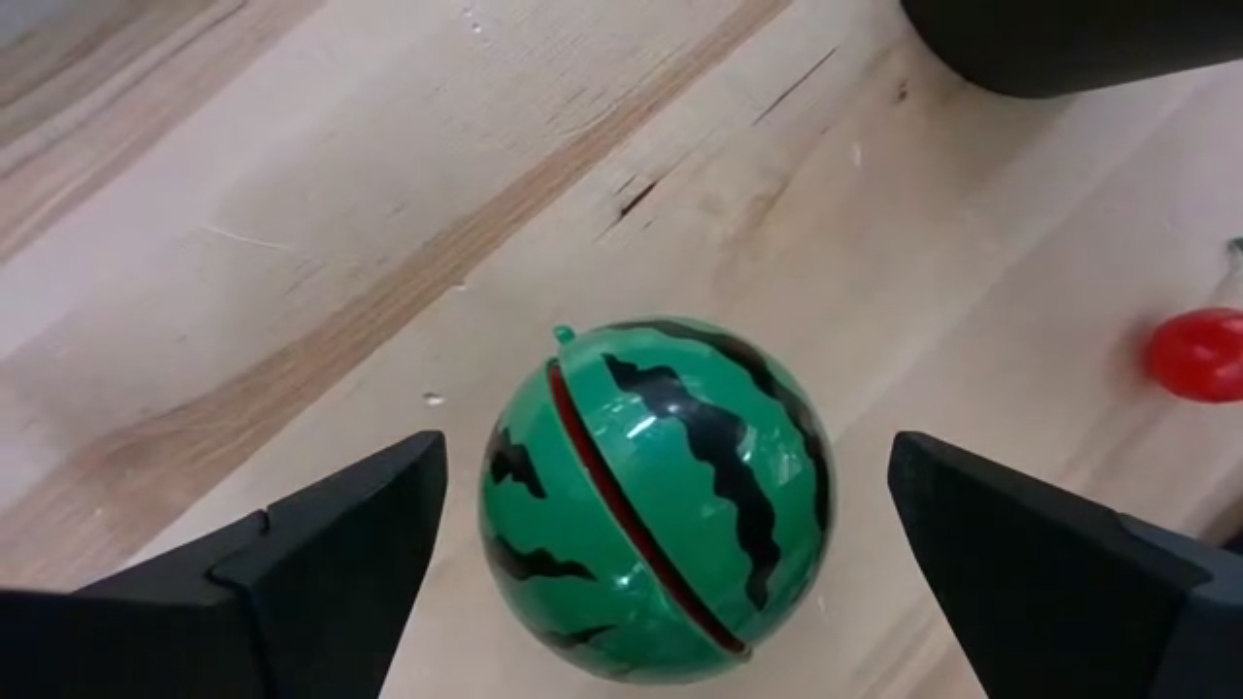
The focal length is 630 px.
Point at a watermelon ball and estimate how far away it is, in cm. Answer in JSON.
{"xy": [657, 478], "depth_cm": 8.7}
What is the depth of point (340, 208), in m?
0.132
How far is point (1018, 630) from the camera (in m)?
0.078
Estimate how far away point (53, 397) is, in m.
0.123
